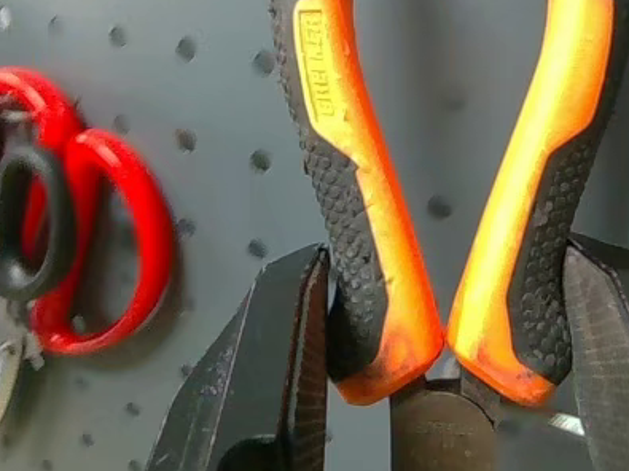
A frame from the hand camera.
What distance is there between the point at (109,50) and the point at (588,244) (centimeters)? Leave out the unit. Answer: 13.8
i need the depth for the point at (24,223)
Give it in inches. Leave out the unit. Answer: 7.1
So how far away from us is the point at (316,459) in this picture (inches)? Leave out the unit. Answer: 3.0
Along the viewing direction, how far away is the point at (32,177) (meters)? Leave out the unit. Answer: 0.174
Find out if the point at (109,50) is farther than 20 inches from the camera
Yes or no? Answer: no
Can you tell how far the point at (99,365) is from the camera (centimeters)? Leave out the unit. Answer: 21.5
